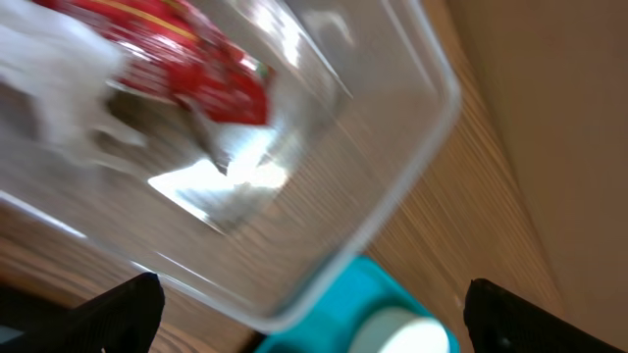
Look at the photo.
**How far back from the lens is pixel (370,254)? In centimetres, please. Tell me briefly.**
33.5 cm, roughly.

**I want the depth gap: how far behind pixel (132,18) is pixel (463,262)? In centimetres, please. Tell me briefly.**
Estimated 27.0 cm.

**Let me know the depth of pixel (512,142). In centimetres, please. Tell me briefly.**
Roughly 39.3 cm.

**Now find how far pixel (450,275) is from pixel (323,140). In centimetres, please. Tell me briefly.**
~27.3 cm

**Tell me if pixel (328,56) is farther away than pixel (450,275).**
No.

**What's the camera's distance to pixel (323,140)? In centimetres, please. Tell me briefly.**
Estimated at 27.6 cm.

